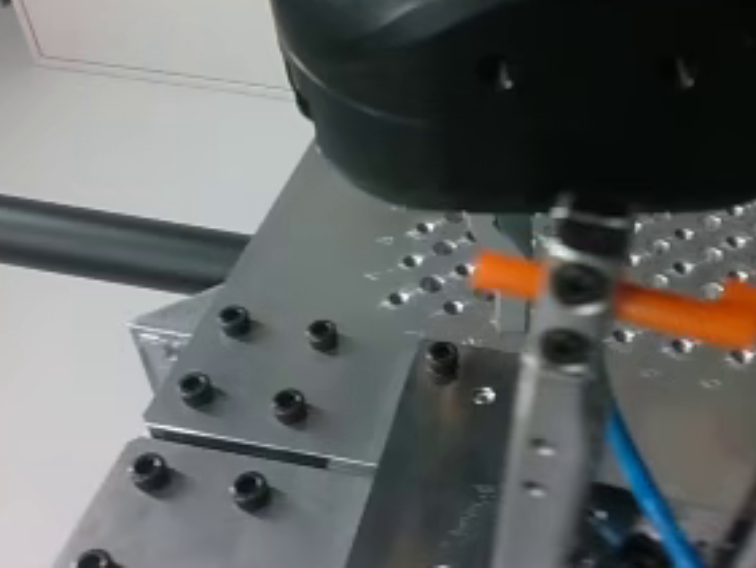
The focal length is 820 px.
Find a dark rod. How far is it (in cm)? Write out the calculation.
Pixel: (154, 254)
Edges: (63, 274), (74, 207)
Size in pixels = sqrt((74 - 63)^2 + (274 - 207)^2) = 68 px
Real size ≈ 2.9 cm
Depth = focal length * real size / size in pixels = 820 * 2.9 / 68 = 35.0 cm
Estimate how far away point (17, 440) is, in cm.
108.6
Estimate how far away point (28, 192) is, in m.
1.412
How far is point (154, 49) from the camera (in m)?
1.607
